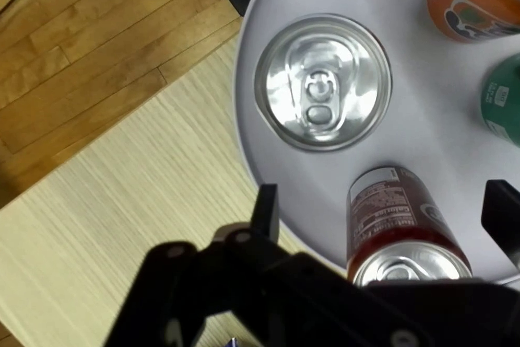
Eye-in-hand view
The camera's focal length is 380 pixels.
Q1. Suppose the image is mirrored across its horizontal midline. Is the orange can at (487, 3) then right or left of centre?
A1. right

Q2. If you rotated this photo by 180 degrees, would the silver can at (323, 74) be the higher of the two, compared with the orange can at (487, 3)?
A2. yes

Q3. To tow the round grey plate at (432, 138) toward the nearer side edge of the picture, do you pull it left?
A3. no

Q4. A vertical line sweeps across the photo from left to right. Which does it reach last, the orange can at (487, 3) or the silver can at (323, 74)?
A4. the orange can

